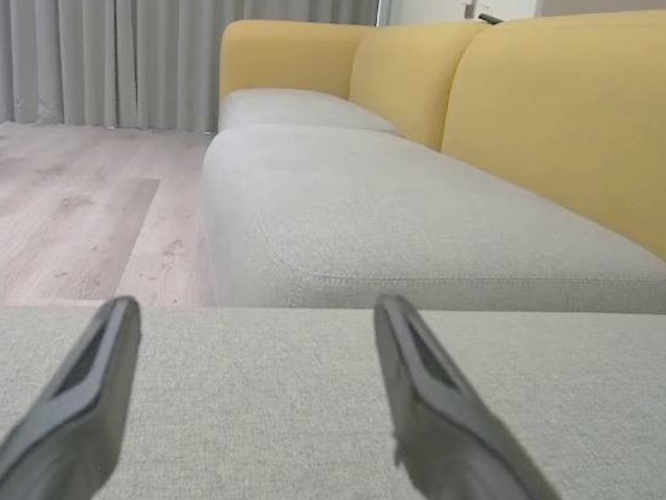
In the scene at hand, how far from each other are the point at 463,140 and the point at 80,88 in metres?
2.673

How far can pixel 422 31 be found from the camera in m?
1.991

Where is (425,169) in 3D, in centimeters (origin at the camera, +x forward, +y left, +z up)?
(111.9, -16.6, 14.8)

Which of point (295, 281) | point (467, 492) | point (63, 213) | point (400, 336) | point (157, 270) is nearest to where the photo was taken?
point (467, 492)

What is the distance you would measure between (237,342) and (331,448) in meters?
0.127

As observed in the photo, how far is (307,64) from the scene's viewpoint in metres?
2.789

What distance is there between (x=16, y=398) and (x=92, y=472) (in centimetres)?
26.9

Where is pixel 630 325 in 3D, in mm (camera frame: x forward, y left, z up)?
(511, -241, -63)

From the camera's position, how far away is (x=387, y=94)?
222.2 centimetres

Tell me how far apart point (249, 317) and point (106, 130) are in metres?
3.191

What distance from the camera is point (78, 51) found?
3.335 m

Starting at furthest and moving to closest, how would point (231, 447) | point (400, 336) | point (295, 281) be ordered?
point (295, 281) → point (231, 447) → point (400, 336)

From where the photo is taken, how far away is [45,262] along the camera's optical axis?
1418 millimetres

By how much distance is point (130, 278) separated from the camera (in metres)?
1.377

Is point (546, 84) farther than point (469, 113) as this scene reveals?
No

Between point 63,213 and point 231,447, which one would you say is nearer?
point 231,447

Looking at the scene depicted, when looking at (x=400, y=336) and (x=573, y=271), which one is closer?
(x=400, y=336)

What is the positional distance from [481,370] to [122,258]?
128.6 cm

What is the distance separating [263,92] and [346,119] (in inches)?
30.94

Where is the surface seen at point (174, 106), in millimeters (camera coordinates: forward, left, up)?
(3531, 974, 880)

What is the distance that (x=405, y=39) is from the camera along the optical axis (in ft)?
6.877

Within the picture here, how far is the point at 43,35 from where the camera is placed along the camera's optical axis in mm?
3270

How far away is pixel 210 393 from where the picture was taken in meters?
0.322
